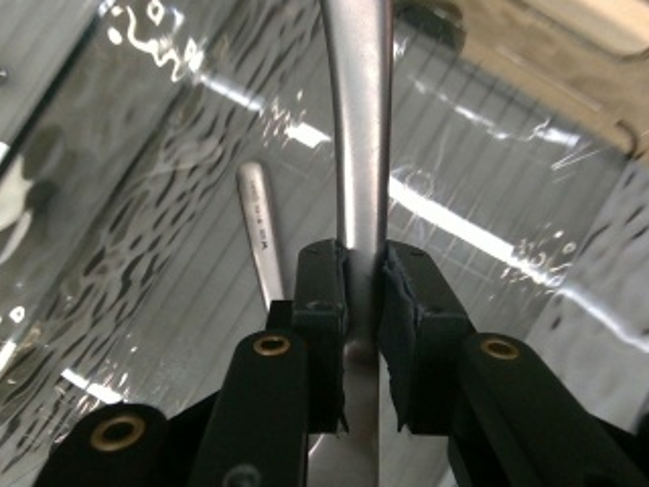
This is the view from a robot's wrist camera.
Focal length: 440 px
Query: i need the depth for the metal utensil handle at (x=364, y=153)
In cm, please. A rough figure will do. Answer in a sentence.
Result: Along the camera's viewing axis, the metal utensil handle at (x=364, y=153) is 9 cm out.
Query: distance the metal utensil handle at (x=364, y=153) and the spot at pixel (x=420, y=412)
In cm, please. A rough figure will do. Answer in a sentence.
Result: The metal utensil handle at (x=364, y=153) and the spot at pixel (x=420, y=412) are 5 cm apart.
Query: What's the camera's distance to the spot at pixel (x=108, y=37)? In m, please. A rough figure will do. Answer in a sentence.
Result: The distance between the lens and the spot at pixel (x=108, y=37) is 0.12 m.
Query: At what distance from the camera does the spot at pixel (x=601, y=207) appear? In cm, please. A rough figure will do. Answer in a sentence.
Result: Looking through the camera, the spot at pixel (x=601, y=207) is about 19 cm away.
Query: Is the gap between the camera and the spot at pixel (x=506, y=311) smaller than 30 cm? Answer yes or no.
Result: yes
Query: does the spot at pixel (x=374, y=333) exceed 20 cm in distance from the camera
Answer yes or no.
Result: no
